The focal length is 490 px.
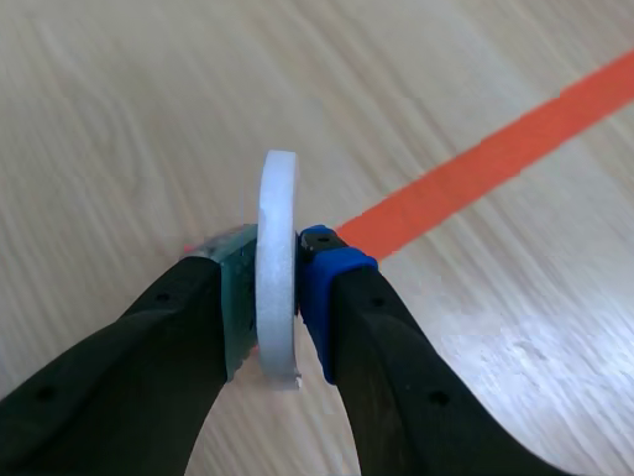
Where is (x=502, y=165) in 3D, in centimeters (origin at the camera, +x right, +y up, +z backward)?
(8.0, 3.2, -20.6)

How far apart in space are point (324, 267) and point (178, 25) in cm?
16.9

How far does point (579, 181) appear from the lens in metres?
0.205

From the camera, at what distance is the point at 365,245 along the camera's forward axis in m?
0.193

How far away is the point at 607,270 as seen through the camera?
0.194 meters

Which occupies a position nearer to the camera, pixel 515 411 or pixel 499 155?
pixel 515 411

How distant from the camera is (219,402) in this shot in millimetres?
174

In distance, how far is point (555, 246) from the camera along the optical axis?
19.6cm

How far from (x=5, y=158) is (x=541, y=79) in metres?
0.237

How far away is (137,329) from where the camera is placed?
0.082 m

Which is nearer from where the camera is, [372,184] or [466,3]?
[372,184]

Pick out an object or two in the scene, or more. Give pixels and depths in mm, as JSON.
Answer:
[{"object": "white rounded leaf-print plaque", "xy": [279, 263], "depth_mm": 105}]

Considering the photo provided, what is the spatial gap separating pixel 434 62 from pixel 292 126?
0.074 meters

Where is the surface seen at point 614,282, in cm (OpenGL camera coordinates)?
(12.1, -1.8, -19.2)

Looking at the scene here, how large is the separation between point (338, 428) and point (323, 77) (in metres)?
0.147

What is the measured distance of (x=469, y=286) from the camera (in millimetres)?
190

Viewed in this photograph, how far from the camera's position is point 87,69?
21.3cm
